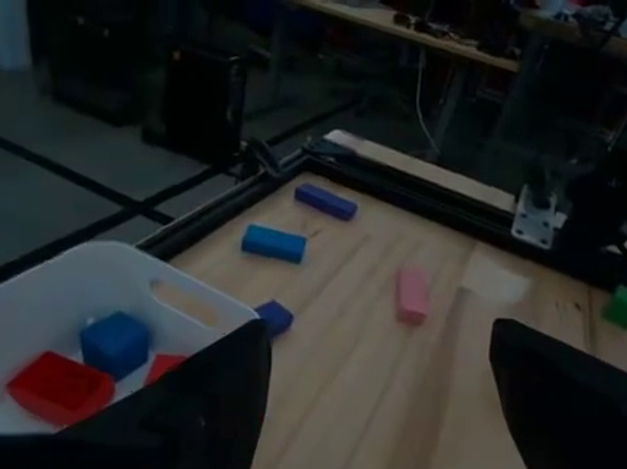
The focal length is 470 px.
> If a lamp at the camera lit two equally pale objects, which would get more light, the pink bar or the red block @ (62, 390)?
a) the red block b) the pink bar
a)
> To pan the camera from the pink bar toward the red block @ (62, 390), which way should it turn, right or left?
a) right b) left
b)
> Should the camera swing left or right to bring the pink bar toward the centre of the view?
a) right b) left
a)
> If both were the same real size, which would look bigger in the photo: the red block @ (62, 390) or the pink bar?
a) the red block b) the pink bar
a)
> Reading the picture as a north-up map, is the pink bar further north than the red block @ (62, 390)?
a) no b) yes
b)
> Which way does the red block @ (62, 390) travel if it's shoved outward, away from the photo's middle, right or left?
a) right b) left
b)
